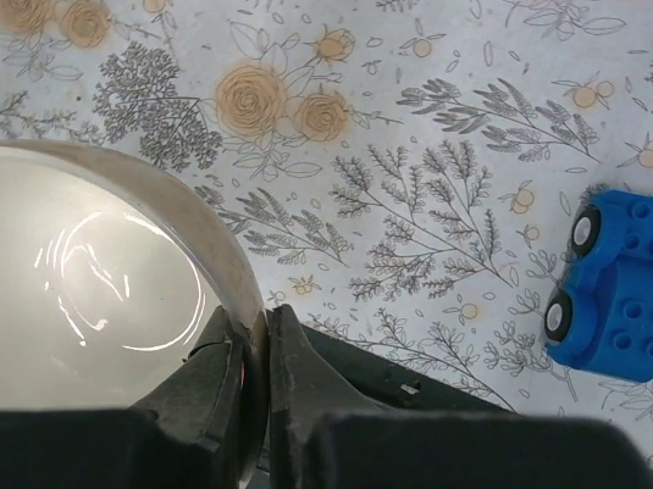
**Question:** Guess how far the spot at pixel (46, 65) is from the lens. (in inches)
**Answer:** Approximately 11.5 in.

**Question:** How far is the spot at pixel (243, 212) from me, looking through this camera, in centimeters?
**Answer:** Approximately 30.4 cm.

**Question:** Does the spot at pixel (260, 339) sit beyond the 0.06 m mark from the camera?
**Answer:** Yes.

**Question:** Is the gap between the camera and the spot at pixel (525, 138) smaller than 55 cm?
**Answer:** Yes.

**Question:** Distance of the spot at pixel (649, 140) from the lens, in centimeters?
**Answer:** Approximately 30.2 cm.

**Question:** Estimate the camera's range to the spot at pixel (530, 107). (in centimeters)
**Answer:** Approximately 29.9 cm.

